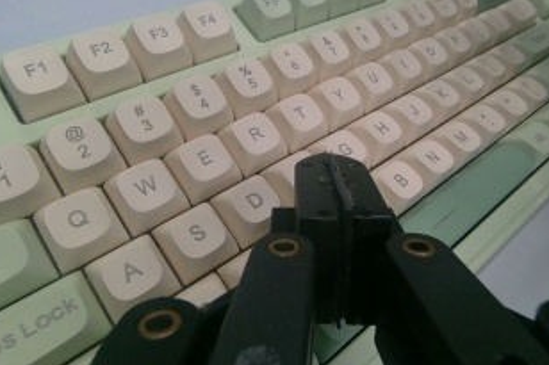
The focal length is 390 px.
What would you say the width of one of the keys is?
1.6 cm.
